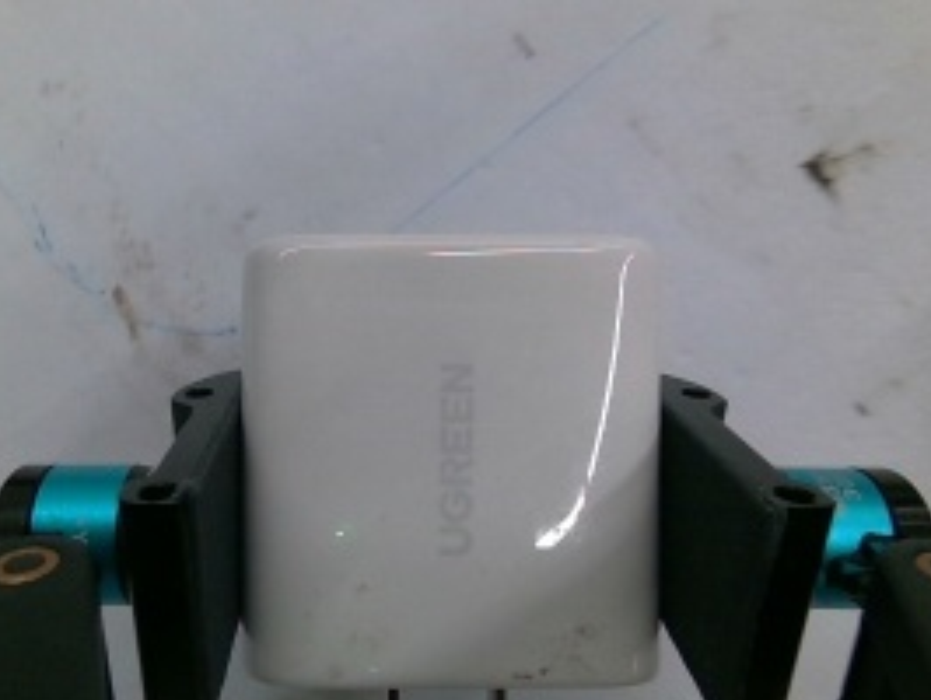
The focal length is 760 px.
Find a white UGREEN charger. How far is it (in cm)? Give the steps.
Location: (404, 568)
Edge pixels: (246, 463), (656, 463)
Span in pixels = 656 − 246 = 410 px
Physical span ≈ 4.8 cm
Distance = focal length × physical span ÷ span in pixels = 760 × 4.8 ÷ 410 = 8.9 cm
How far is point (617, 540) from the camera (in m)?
0.087
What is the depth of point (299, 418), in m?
0.089
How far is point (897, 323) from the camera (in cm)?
13.2
